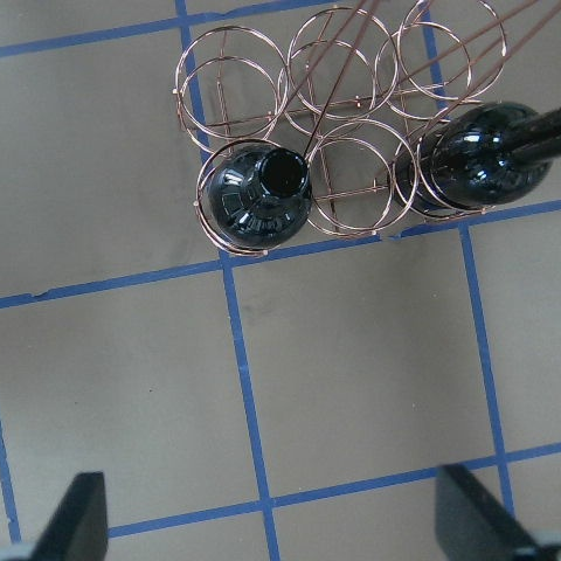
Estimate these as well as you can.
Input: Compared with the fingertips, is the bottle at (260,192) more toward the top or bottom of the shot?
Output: The bottle at (260,192) is nearer the top of the shot than the fingertips.
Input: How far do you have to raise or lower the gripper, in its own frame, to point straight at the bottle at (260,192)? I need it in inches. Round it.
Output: Go 4in up.
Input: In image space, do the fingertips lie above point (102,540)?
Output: Yes.
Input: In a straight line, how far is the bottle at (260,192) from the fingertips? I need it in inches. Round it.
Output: It measures 6in.
